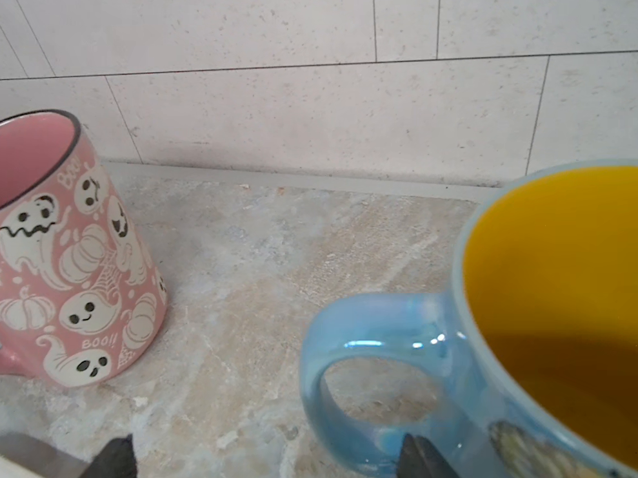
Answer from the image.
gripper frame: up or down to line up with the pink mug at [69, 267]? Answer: The gripper should go down.
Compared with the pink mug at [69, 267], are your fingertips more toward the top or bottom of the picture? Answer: The fingertips are closer to the bottom edge than the pink mug at [69, 267].
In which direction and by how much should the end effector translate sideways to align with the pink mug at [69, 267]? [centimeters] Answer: About 9 cm left, I think.
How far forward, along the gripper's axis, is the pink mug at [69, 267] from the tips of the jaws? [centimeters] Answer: Estimated 10 cm.
